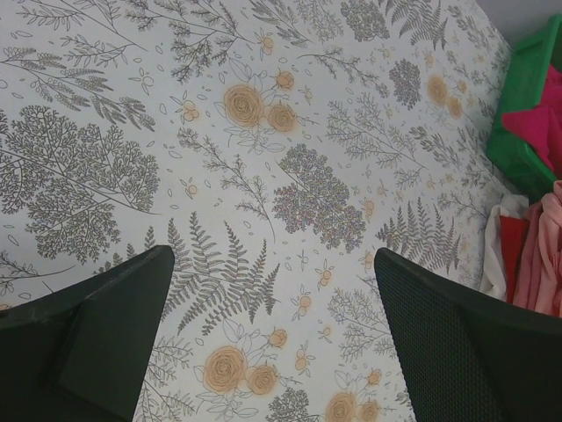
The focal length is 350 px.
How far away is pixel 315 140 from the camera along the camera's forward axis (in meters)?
0.36

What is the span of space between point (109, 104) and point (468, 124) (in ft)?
1.52

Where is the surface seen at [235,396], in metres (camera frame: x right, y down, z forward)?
(-0.034, 0.162, 0.304)

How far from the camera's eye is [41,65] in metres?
0.24

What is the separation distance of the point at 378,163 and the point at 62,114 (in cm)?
31.3

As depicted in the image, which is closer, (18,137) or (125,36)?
(18,137)

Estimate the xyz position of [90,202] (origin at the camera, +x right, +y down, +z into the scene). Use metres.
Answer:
(-0.137, -0.009, 0.255)

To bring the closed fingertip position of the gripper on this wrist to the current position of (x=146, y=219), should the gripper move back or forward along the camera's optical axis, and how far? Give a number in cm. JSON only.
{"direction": "forward", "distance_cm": 12.4}

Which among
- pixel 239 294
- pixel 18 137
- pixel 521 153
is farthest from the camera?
pixel 521 153

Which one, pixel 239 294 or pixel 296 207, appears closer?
pixel 239 294

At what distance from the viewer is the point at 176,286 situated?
0.929 feet

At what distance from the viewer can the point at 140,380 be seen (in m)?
0.12

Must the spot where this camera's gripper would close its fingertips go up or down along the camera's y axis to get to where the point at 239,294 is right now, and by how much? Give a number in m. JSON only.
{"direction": "down", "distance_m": 0.054}

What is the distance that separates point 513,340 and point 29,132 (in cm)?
28.9

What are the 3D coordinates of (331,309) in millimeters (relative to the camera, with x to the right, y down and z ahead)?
(60, 99, 358)

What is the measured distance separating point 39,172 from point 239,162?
15.3cm

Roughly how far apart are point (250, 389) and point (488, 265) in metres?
0.37

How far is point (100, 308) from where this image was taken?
0.09 meters

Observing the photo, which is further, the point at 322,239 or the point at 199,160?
the point at 322,239

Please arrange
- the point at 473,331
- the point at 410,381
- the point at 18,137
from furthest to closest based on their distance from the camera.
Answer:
the point at 18,137 > the point at 410,381 > the point at 473,331

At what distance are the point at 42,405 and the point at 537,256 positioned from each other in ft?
1.73

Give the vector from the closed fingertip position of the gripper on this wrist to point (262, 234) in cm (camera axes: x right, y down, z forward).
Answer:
(-0.9, 0.1, 17.4)

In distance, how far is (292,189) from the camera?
0.34 m

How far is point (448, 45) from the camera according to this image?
47.0 cm

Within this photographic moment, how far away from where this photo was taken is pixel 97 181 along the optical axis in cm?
25.7

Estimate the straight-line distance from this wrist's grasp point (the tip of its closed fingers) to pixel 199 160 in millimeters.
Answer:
172

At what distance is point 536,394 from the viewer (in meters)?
0.06
